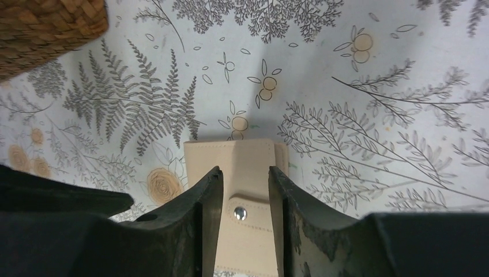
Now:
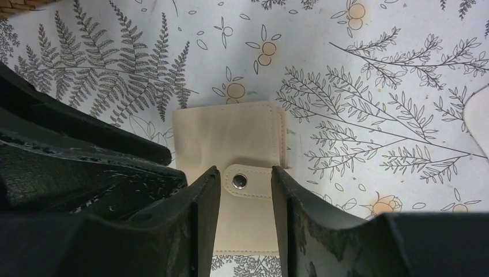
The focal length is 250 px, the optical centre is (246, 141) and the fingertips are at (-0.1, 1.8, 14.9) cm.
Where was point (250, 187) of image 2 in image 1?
[250, 219]
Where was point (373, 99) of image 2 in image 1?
[380, 138]
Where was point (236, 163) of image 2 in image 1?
[237, 196]
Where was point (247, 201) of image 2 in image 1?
[248, 231]
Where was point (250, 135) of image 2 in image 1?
[250, 171]
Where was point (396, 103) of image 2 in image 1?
[406, 143]
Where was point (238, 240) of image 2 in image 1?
[243, 261]
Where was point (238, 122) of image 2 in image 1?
[239, 158]
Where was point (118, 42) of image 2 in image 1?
[138, 77]
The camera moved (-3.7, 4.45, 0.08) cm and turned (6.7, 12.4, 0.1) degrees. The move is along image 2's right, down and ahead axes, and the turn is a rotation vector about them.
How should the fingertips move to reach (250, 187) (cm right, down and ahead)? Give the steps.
In image 1: (250, 219)
Lens distortion: small
Corrected for the turn = (250, 219) rotated by (-6.7, -12.4, -0.1) degrees = (194, 255)
Shift in y = 255 - 187 = 68 px
Pixels from centre = 255 - 141 = 114 px
Depth = (focal length × move down - pixels from centre × move ahead) / shift = (250 × 4.45 - 114 × 0.08) / 68 = (1112.5 - 9.12) / 68 = 1103.38 / 68 = 16.2 cm
Right of the camera = (x - centre x) × depth / focal length = (250 - 246) × 16.2 / 250 = 0.3 cm
Down from the camera = (y - centre y) × depth / focal length = (187 - 141) × 16.2 / 250 = 3.0 cm
From the fingertips = (right, down, depth) - fingertips = (0.3, 3.0, 16.2) - (-0.1, 1.8, 14.9) = (0.4, 1.2, 1.3) cm
Would closing now pinch that exact spot? maybe
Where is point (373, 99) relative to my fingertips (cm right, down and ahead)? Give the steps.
In image 1: (380, 138)
Lens distortion: small
Corrected for the turn = (380, 138) rotated by (-6.7, -12.4, -0.1) degrees = (317, 166)
Shift in y = 166 - 99 = 67 px
Pixels from centre = 166 - 141 = 25 px
Depth = (focal length × move down - pixels from centre × move ahead) / shift = (250 × 4.45 - 25 × 0.08) / 67 = (1112.5 - 2) / 67 = 1110.5 / 67 = 16.6 cm
Right of the camera = (x - centre x) × depth / focal length = (373 - 246) × 16.6 / 250 = 8.4 cm
Down from the camera = (y - centre y) × depth / focal length = (99 - 141) × 16.6 / 250 = -2.8 cm
From the fingertips = (right, down, depth) - fingertips = (8.4, -2.8, 16.6) - (-0.1, 1.8, 14.9) = (8.5, -4.6, 1.7) cm
Would closing now pinch that exact spot? no
